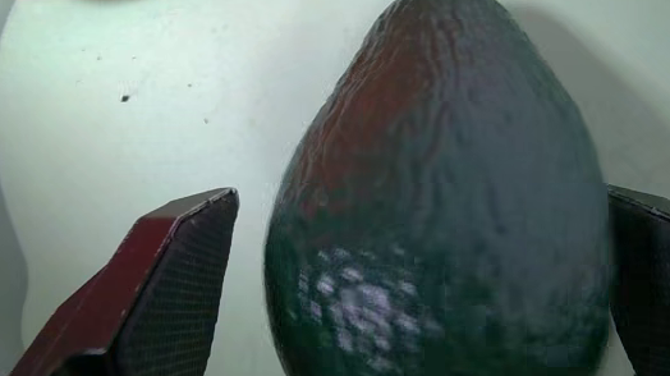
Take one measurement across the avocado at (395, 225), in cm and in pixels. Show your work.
Actual span ≈ 5.2 cm
Opposite edges: (269, 225), (609, 225)
Span in the image = 609 − 269 = 340 px
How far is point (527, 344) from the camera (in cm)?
6.3
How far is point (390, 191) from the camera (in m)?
0.07
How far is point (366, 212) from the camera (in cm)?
6.8
